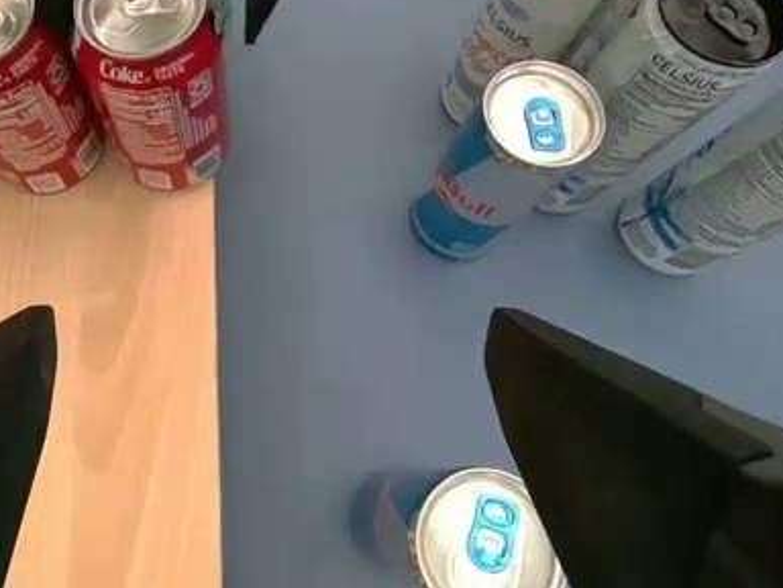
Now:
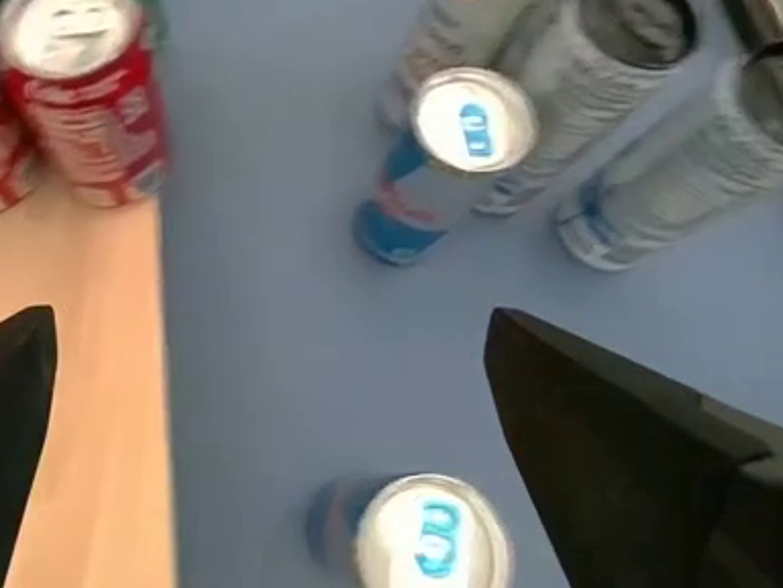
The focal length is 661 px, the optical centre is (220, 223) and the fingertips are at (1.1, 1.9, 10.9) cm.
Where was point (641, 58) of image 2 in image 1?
[725, 54]
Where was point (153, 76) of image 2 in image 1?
[220, 61]
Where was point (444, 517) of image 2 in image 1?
[501, 512]
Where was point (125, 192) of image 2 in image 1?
[185, 176]
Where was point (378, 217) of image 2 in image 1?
[437, 210]
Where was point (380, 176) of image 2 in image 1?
[440, 170]
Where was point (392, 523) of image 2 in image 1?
[449, 517]
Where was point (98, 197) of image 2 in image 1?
[158, 179]
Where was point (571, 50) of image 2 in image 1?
[650, 44]
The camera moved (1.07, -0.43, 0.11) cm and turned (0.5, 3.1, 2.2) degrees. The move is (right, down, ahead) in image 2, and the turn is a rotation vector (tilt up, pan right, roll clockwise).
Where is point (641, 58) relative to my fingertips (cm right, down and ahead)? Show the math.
Match in image 1: (725, 54)
Lens distortion: small, but the parallax is too slight for a reliable depth
Depth by eye ≈ 27.6 cm
Right of the camera ≈ 17.8 cm
Down from the camera ≈ -7.0 cm
From the fingertips = (right, down, depth) - fingertips = (17.8, -7.0, 27.6) - (1.1, 1.9, 10.9) = (16.7, -8.9, 16.7) cm
Would the fingertips close on that exact spot? no
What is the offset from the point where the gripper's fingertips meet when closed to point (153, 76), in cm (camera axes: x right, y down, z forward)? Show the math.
Match in image 1: (220, 61)
Lens distortion: small
Without the rotation = (220, 61) rotated by (-0.5, -3.1, -2.2) degrees = (178, 68)
Shift in x = 178 - 153 = 25 px
Pixels from centre = 178 - 220 = -42 px
Depth = (focal length * move right - pixels from centre * move ahead) / shift = (661 * 1.07 - (-42) * 0.11) / 25 = (707.27 - (-4.62)) / 25 = 711.89 / 25 = 28.5 cm
Right of the camera = (x - centre x) * depth / focal length = (153 - 220) * 28.5 / 661 = -2.9 cm
Down from the camera = (y - centre y) * depth / focal length = (76 - 223) * 28.5 / 661 = -6.3 cm
From the fingertips = (right, down, depth) - fingertips = (-2.9, -6.3, 28.5) - (1.1, 1.9, 10.9) = (-4.0, -8.2, 17.6) cm
Would the fingertips close on that exact spot? no
